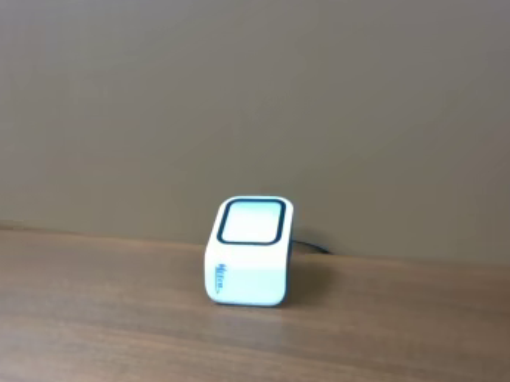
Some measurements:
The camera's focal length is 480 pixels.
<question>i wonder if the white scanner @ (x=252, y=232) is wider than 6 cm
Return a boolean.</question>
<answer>true</answer>
